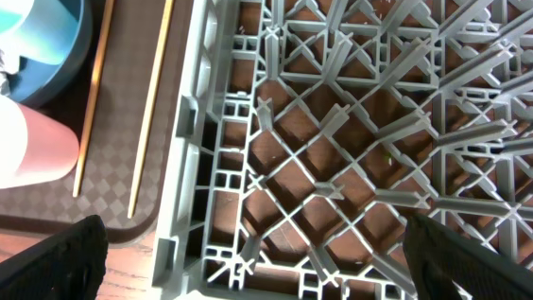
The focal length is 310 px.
Please determine whether the pink cup near [12, 147] is within 3.9 in of the gripper's fingertips in straight-line distance.
(A) Yes
(B) No
=> (B)
are the fingers sitting to the right of the light-blue cup near [8, 14]?
(A) Yes
(B) No
=> (A)
From what you can see on screen, is the light-blue cup near [8, 14] up or down from the pink cup near [12, 147]?
(A) up
(B) down
=> (A)
